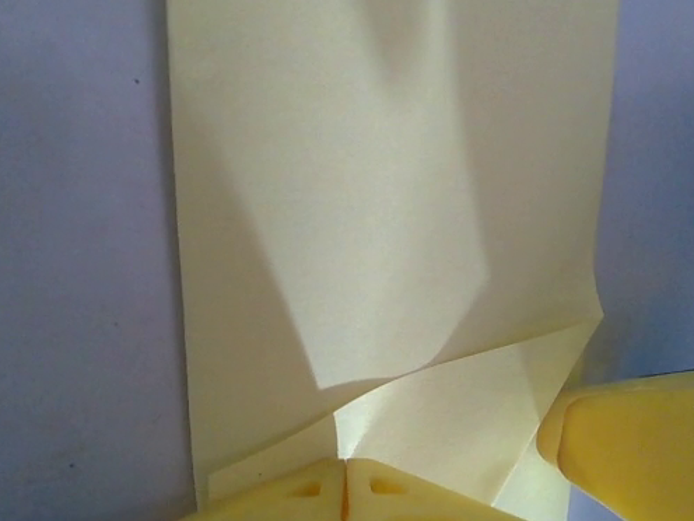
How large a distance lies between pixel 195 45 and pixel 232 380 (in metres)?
0.044

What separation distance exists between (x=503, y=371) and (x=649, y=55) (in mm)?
80

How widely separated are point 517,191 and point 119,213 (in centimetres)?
7.4

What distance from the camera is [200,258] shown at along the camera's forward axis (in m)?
0.071

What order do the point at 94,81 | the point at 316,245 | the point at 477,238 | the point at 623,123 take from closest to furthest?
1. the point at 94,81
2. the point at 316,245
3. the point at 477,238
4. the point at 623,123

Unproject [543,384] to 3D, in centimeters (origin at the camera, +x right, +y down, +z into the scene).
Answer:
(4.4, 2.8, 12.4)

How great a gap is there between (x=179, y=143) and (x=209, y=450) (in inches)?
1.65

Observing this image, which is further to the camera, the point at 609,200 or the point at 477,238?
the point at 609,200

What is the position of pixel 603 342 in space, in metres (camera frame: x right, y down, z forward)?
(0.064, 0.020, 0.137)

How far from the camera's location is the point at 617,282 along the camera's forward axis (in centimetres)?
13.6

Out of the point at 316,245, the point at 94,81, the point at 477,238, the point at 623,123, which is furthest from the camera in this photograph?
the point at 623,123

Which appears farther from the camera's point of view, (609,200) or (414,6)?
(609,200)

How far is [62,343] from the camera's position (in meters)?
0.063

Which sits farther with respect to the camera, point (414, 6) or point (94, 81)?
point (414, 6)

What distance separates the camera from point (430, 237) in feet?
0.313

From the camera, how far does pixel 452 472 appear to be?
0.360ft

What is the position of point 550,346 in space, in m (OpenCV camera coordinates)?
(0.045, 0.019, 0.122)

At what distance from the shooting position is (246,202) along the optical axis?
0.074 meters

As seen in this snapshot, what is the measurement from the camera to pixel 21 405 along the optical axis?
0.201 ft

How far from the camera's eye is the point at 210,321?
0.242 ft

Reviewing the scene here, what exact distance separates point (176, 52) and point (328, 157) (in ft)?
0.082

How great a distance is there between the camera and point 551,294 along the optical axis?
0.393 ft
